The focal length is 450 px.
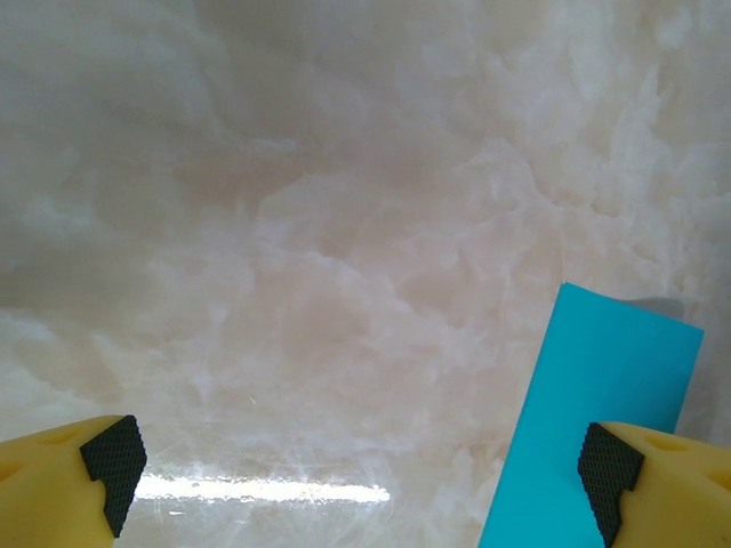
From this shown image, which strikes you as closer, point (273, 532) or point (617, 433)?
point (617, 433)

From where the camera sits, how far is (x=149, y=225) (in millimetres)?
128

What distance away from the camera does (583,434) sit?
219 millimetres

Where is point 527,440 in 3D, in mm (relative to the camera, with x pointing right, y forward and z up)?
(77, 204, -74)

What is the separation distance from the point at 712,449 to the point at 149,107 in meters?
0.149

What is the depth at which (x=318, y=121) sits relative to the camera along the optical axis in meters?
0.144

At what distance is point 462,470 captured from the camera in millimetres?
191

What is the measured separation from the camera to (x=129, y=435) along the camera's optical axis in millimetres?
91

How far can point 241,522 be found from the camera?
0.502ft

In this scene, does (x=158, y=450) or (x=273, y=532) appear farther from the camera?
(x=273, y=532)

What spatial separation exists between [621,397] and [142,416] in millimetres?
221

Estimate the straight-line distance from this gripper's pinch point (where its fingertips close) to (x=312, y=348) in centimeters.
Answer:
6.4

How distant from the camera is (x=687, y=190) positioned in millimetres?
225

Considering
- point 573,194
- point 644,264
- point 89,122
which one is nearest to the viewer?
point 89,122

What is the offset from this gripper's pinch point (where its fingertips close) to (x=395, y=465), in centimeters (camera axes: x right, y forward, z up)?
(1.4, 8.2, -3.9)

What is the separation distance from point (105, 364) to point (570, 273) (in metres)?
0.184

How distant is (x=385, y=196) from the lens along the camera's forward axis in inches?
6.20

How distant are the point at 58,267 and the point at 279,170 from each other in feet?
0.222

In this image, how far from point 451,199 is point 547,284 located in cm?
6.3

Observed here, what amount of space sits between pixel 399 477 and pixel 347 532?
0.028 meters

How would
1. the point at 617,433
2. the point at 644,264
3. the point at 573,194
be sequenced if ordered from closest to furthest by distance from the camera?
the point at 617,433
the point at 573,194
the point at 644,264

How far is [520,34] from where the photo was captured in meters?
0.171

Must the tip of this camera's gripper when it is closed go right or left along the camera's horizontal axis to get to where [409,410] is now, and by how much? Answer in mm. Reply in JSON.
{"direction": "right", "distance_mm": 19}

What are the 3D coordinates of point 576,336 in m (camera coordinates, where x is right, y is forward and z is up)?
(0.101, 0.207, -0.027)

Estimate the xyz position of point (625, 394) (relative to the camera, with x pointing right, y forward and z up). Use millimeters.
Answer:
(137, 228, -60)

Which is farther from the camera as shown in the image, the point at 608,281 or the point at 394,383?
the point at 608,281

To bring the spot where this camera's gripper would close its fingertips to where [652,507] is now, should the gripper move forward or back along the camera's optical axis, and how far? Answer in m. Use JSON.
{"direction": "back", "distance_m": 0.020}
